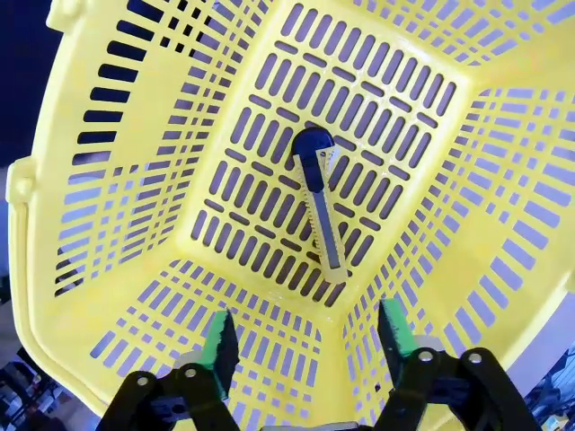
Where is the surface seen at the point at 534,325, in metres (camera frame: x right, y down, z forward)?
(0.113, 0.049, 0.111)

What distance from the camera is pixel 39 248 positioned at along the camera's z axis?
143mm

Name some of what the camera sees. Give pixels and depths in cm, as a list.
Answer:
- basket [467,100]: 24.1 cm
- knife [319,206]: 28.2 cm

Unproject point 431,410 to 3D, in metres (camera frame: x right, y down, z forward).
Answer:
(0.079, 0.105, 0.142)

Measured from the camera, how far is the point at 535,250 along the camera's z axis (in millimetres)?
126

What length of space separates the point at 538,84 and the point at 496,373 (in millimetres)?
184

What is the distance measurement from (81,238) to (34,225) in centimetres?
4.5

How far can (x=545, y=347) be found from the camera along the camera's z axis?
1.024 feet

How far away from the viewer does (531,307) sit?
115 millimetres

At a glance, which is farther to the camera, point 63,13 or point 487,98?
point 487,98

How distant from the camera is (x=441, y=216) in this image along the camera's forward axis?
225 mm

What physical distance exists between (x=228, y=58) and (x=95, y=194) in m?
0.143

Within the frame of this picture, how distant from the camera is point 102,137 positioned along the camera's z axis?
0.154 m

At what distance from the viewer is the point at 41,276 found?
153 mm

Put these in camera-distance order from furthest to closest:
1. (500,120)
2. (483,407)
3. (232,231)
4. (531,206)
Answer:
1. (232,231)
2. (500,120)
3. (531,206)
4. (483,407)

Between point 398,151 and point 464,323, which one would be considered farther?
point 398,151

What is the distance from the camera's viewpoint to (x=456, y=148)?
23.9 cm

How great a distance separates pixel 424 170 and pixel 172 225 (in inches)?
9.43
